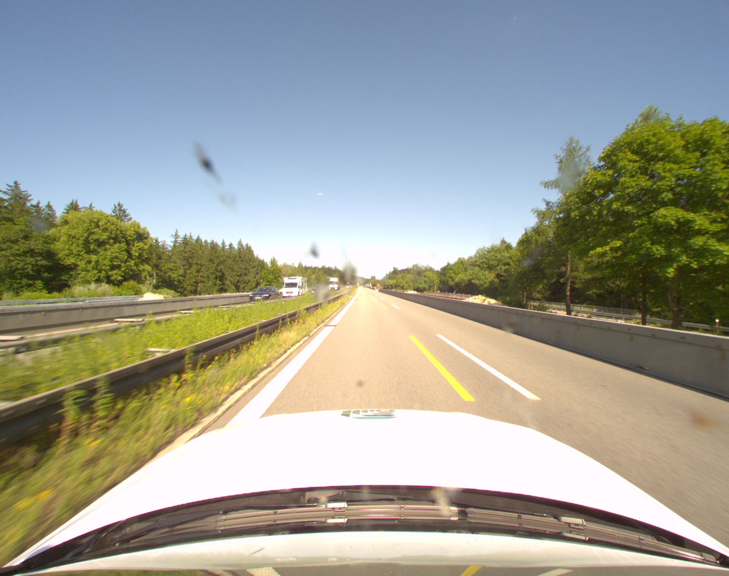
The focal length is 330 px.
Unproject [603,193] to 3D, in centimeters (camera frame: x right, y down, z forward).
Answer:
(1008, -391, 1388)

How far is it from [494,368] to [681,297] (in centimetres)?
1271

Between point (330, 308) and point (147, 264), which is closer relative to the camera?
point (330, 308)

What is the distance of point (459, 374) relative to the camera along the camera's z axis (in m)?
5.69

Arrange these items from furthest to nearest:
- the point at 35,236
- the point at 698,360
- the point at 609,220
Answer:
the point at 35,236
the point at 609,220
the point at 698,360

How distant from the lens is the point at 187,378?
4197 millimetres

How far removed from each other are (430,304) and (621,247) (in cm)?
1285

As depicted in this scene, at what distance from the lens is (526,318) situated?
9.93 metres

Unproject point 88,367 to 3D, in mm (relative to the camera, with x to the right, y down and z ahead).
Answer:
(-2651, 756, 3162)

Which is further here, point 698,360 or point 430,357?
point 430,357

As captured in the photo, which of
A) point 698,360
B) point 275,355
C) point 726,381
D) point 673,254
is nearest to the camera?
point 726,381

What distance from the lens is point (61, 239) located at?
53259 millimetres

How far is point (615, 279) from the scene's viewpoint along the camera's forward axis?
54.5ft

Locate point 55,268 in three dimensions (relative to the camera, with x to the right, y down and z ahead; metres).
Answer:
(-56.48, -3.54, 59.99)

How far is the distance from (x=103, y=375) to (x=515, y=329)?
10549 mm

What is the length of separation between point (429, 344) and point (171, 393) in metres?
6.16

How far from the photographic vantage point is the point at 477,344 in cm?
849

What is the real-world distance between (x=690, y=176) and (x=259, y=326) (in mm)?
13553

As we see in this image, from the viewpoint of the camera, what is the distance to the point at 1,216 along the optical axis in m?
53.2

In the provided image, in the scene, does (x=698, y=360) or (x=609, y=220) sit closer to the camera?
(x=698, y=360)

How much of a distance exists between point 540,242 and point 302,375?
21.6 m

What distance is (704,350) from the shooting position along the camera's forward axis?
4670mm

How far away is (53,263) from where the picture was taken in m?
51.5
